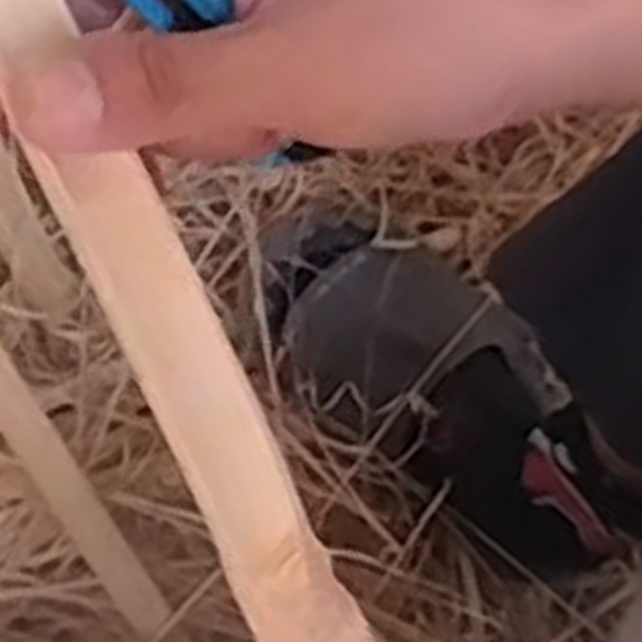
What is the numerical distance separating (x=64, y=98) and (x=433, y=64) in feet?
0.27

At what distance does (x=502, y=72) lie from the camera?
1.041ft

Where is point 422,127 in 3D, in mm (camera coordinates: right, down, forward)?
(22, -42, 313)

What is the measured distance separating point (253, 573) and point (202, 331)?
0.05 metres

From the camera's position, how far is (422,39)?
0.30m

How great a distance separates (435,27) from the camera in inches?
11.95

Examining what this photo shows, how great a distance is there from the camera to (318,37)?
0.29 m

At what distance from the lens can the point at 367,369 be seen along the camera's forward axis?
85.4cm

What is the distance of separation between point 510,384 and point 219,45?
63.9cm

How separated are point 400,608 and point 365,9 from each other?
0.64 meters

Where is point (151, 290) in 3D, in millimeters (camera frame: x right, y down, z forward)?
(-35, -6, 299)

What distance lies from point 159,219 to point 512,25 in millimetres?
90

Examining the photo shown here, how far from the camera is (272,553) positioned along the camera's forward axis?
318 mm

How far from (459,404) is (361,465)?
0.07 m

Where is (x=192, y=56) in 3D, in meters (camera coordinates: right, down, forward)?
(-0.025, -0.052, 0.281)

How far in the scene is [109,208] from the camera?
293mm

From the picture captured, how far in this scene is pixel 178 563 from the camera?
906 millimetres

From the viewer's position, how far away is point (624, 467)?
0.74m
